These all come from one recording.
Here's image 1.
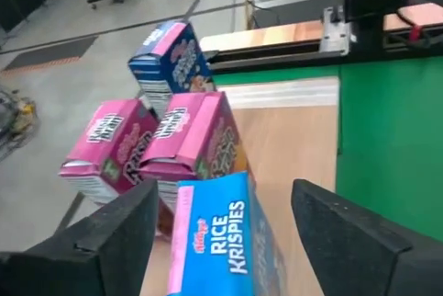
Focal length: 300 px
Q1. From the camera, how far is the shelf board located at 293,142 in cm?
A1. 31

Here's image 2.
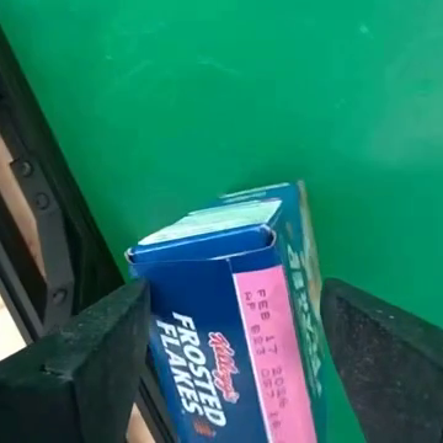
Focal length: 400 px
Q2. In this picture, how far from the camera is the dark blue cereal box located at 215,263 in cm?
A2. 9

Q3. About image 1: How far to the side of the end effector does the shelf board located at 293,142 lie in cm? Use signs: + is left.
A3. -9

